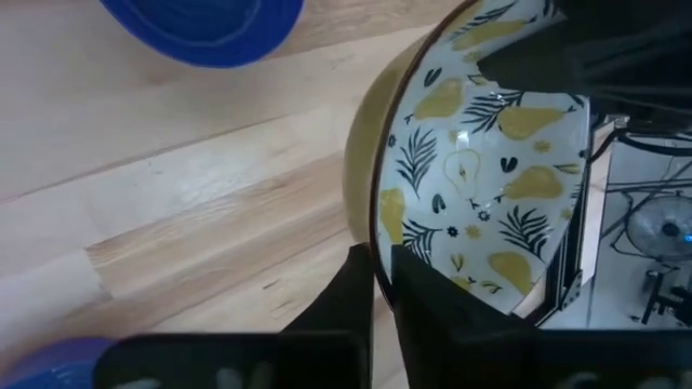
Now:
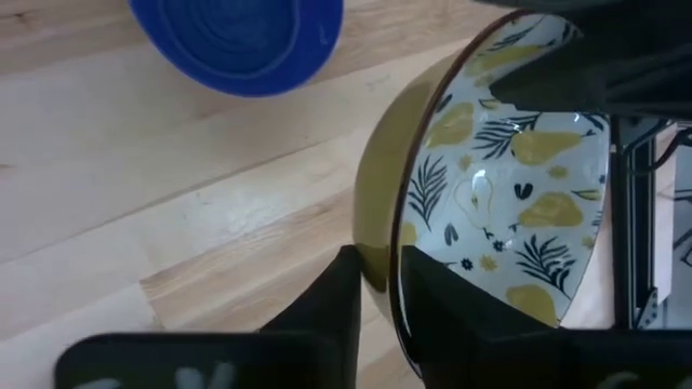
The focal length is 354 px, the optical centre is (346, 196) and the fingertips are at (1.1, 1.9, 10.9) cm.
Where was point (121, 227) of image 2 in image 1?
[64, 192]
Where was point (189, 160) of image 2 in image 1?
[140, 127]
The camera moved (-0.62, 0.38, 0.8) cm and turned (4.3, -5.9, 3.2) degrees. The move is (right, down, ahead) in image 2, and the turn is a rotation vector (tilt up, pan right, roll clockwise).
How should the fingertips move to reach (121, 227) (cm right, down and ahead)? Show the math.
Match in image 1: (64, 192)
Lens distortion: small
With the camera's turn undone = (64, 192) rotated by (-4.3, 5.9, -3.2) degrees = (119, 232)
Shift in y = 232 - 227 = 5 px, too small to triangulate
Depth by eye ≈ 21.5 cm
Right of the camera = (x - centre x) × depth / focal length = (121 - 346) × 21.5 / 354 = -13.7 cm
Down from the camera = (y - centre y) × depth / focal length = (227 - 196) × 21.5 / 354 = 1.9 cm
Offset = (right, down, depth) - fingertips = (-13.7, 1.9, 21.5) - (1.1, 1.9, 10.9) = (-14.8, 0.0, 10.6) cm
Would closing now pinch that exact spot? no
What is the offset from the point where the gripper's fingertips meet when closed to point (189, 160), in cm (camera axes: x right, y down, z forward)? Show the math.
Match in image 1: (140, 127)
Lens distortion: small
With the camera's turn undone = (140, 127) rotated by (-4.3, 5.9, -3.2) degrees = (185, 167)
Shift in y = 167 - 160 = 7 px, too small to triangulate
Depth by eye ≈ 22.9 cm
Right of the camera = (x - centre x) × depth / focal length = (189 - 346) × 22.9 / 354 = -10.2 cm
Down from the camera = (y - centre y) × depth / focal length = (160 - 196) × 22.9 / 354 = -2.3 cm
Offset = (right, down, depth) - fingertips = (-10.2, -2.3, 22.9) - (1.1, 1.9, 10.9) = (-11.3, -4.2, 12.0) cm
Would closing now pinch that exact spot? no
